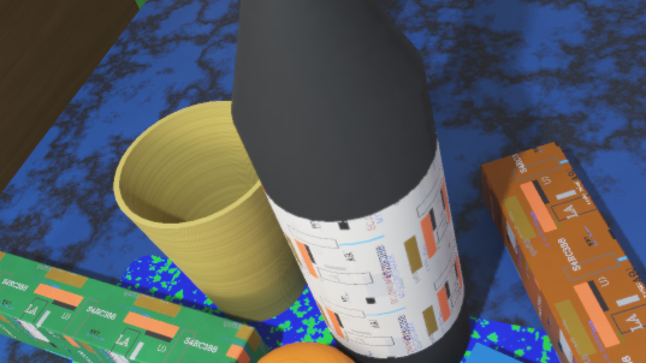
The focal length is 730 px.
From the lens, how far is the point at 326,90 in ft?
0.805

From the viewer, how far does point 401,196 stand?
0.280 m

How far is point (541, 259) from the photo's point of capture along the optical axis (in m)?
0.380

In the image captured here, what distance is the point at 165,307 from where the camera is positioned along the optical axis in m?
0.411

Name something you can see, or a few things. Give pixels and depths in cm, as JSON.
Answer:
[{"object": "cup", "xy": [199, 184], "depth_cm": 44.2}, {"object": "box", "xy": [603, 322], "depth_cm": 34.8}]

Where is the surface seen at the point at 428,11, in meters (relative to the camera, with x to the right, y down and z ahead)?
(0.088, -0.142, 0.611)

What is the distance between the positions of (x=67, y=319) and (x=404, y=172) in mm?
245

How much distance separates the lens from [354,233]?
11.28 inches

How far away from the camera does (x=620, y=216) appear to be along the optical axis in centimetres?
43.1

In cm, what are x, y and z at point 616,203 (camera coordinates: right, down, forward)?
(17.9, 1.4, 43.8)

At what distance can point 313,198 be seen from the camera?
0.897ft

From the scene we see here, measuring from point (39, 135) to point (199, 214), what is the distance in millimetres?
412

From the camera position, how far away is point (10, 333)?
1.549 ft

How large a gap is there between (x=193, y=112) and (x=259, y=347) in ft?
0.446

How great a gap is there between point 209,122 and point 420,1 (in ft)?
0.910
